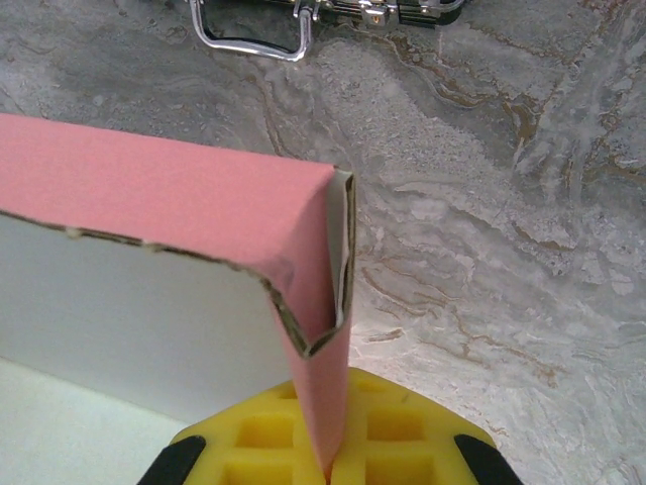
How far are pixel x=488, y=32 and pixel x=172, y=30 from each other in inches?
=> approximately 10.2 in
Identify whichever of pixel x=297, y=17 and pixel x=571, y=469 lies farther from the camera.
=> pixel x=297, y=17
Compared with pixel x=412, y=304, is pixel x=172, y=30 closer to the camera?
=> nope
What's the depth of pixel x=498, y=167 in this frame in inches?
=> approximately 10.4 in
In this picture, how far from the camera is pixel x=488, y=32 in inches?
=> approximately 10.7 in
